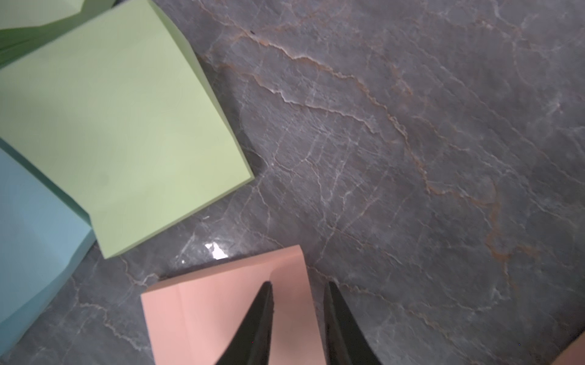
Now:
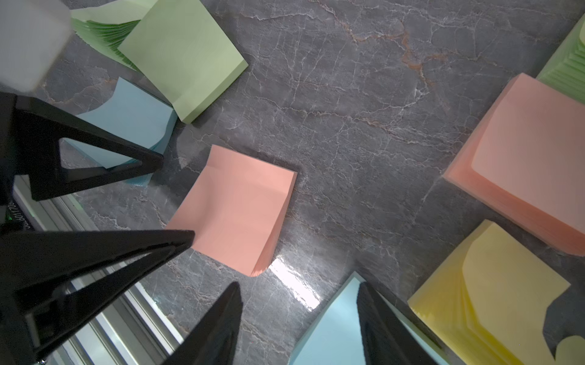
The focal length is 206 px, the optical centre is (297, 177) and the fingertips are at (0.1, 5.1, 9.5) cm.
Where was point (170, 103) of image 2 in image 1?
[83, 211]
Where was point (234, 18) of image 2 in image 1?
[240, 80]
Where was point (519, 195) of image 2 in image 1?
out of view
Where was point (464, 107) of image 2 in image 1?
[546, 330]
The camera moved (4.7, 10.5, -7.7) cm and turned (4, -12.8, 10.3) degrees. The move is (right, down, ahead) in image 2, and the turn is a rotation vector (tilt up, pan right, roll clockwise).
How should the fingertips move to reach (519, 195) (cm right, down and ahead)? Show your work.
Match in image 1: out of view, so can't triangulate
Estimated depth ≈ 11.7 cm
Right of the camera = (x - centre x) × depth / focal length = (519 - 297) × 11.7 / 206 = 12.6 cm
Down from the camera = (y - centre y) × depth / focal length = (195 - 177) × 11.7 / 206 = 1.0 cm
From the fingertips = (right, down, depth) - fingertips = (12.6, 1.0, 11.7) - (0.1, 5.1, 9.5) = (12.5, -4.1, 2.2) cm
Would closing now pinch that exact spot? no
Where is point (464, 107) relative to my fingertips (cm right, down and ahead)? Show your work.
Match in image 1: (546, 330)
Lens distortion: small
With the camera's turn undone = (546, 330) rotated by (-4, 12.8, -10.3) degrees = (777, 353)
Parallax in x = 777 - 464 = 313 px
Pixels from centre = 777 - 297 = 480 px
Depth = (focal length × move right - pixels from centre × move ahead) / parallax = (206 × 4.7 - 480 × (-7.7)) / 313 = (968.2 - (-3696)) / 313 = 4664.2 / 313 = 14.9 cm
Right of the camera ≈ 12.1 cm
Down from the camera ≈ -4.7 cm
From the fingertips = (right, down, depth) - fingertips = (12.1, -4.7, 14.9) - (0.1, 5.1, 9.5) = (12.0, -9.8, 5.4) cm
Would closing now pinch that exact spot? no
